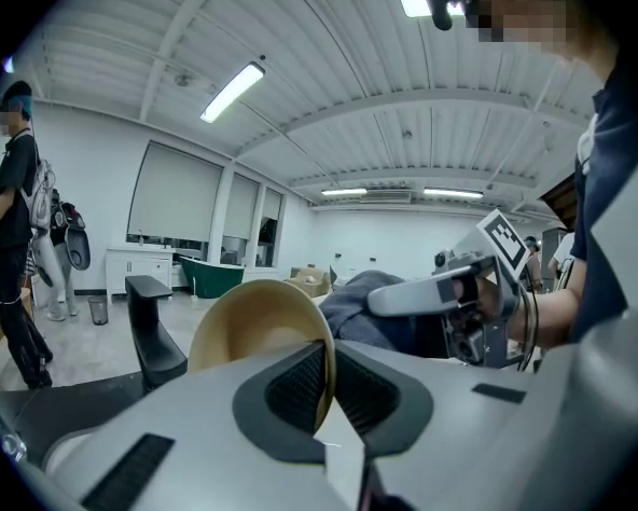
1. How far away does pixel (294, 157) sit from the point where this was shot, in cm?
316.9 centimetres or so.
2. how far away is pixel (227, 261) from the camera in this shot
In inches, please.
137.7 inches from the camera.
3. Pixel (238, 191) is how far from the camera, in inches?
I'd estimate 135.4 inches.
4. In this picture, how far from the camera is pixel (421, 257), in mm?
About 3913 millimetres.
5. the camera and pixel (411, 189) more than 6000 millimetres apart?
nope
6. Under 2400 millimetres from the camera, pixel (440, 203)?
nope
